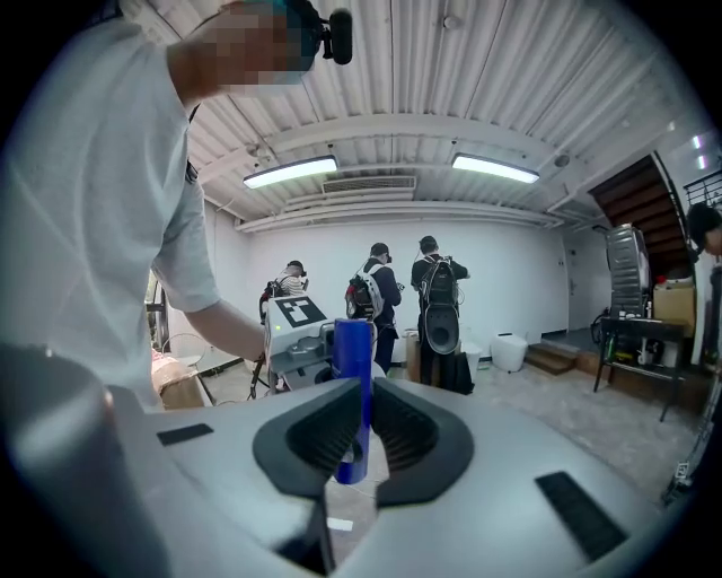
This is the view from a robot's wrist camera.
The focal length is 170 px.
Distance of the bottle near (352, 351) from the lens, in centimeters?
13.6 centimeters

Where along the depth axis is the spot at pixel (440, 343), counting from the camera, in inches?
58.6 inches

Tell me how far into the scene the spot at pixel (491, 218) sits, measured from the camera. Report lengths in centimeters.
248.4 centimeters

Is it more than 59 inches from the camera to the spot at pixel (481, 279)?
yes

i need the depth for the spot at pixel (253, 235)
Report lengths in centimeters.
312.1 centimeters

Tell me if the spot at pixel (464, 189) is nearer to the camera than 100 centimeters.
no

